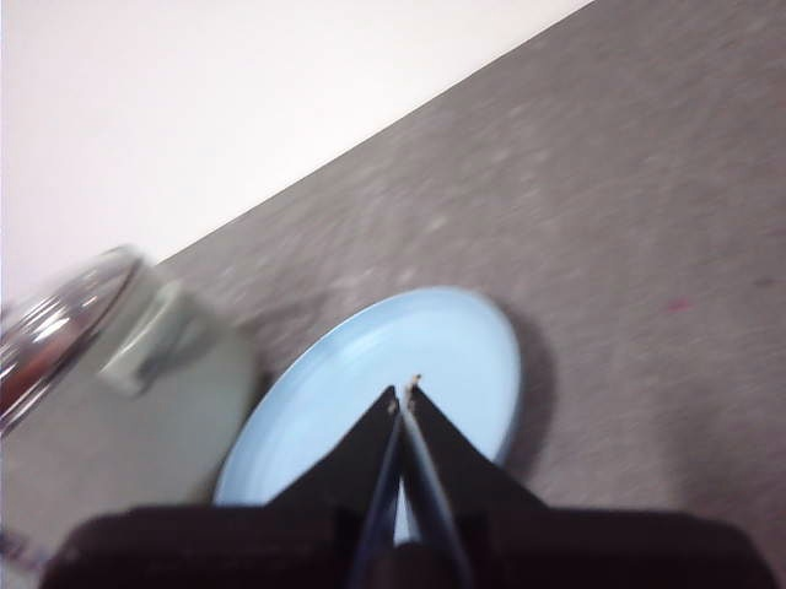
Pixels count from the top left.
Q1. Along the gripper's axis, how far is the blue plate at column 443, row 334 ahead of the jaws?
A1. 0.198 m

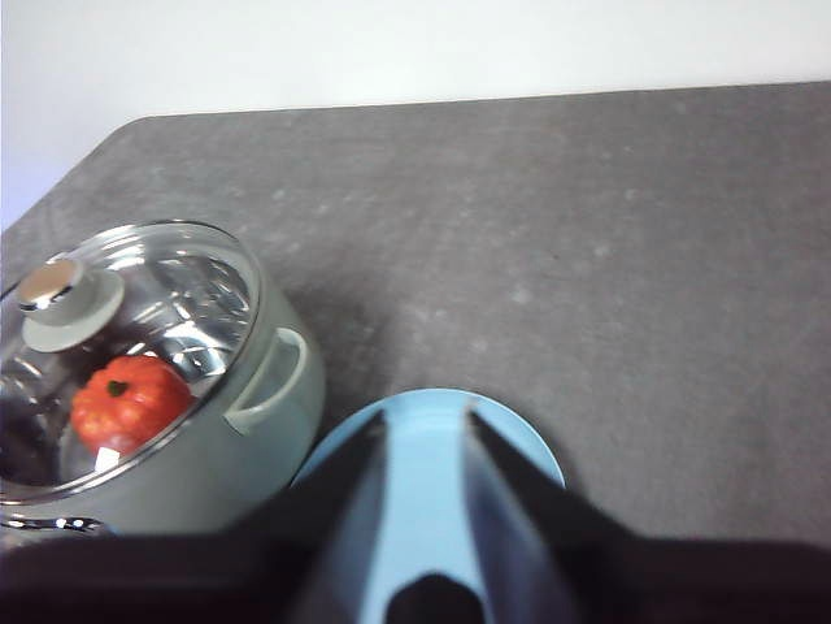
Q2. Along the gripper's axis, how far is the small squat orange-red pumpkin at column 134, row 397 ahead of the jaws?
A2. 0.247 m

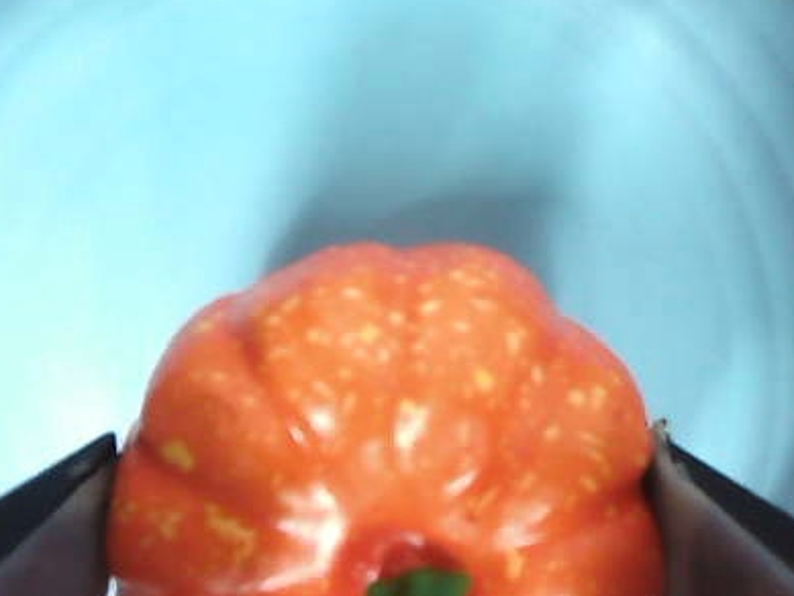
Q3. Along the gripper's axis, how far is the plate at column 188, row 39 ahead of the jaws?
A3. 0.059 m

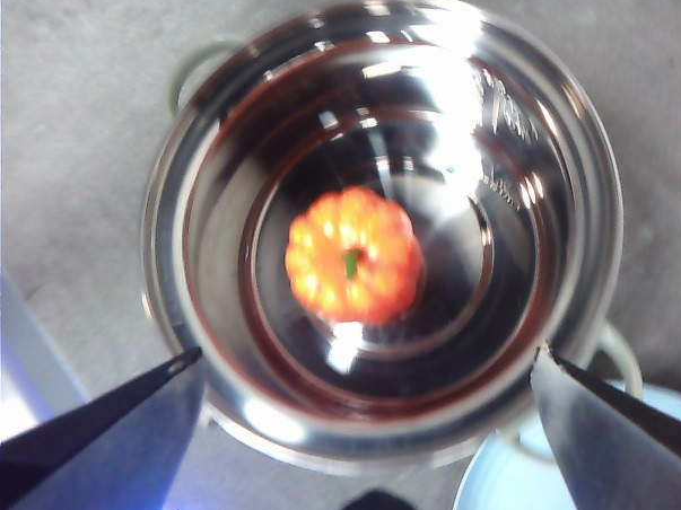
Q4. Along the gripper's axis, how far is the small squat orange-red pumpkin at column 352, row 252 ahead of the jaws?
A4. 0.141 m

